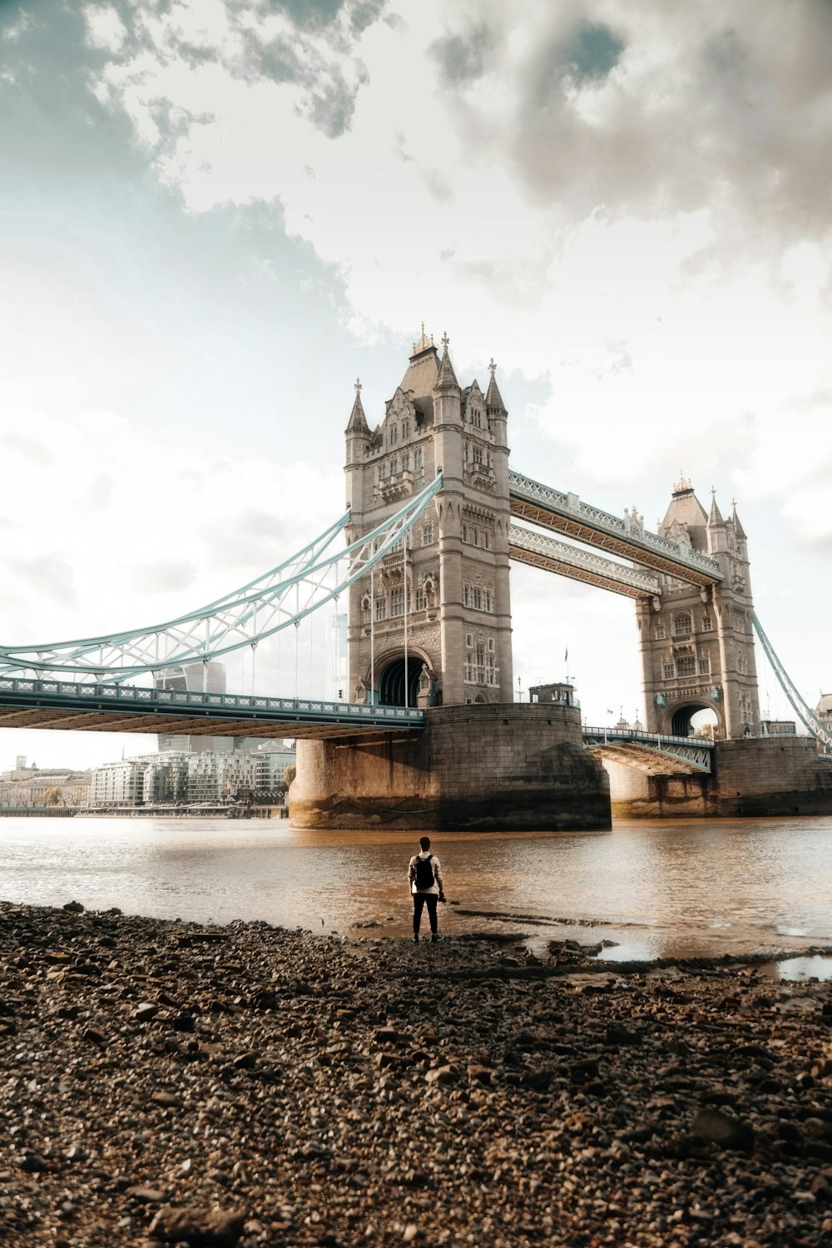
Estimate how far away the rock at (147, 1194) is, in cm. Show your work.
Edges: (126, 1191), (167, 1198)
Physical span ≈ 18.9 cm
Apparent span = sqrt((167 - 126)^2 + (1198 - 1191)^2) = 42 px
Focal length ≈ 840 px
Distance = focal length * physical span / apparent span = 840 * 18.9 / 42 = 378.0 cm
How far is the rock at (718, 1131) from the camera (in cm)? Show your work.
Edges: (694, 1116), (753, 1143)
Physical span ≈ 33.1 cm
Apparent span = sqrt((753 - 694)^2 + (1143 - 1116)^2) = 65 px
Distance = focal length * physical span / apparent span = 840 * 33.1 / 65 = 427.8 cm
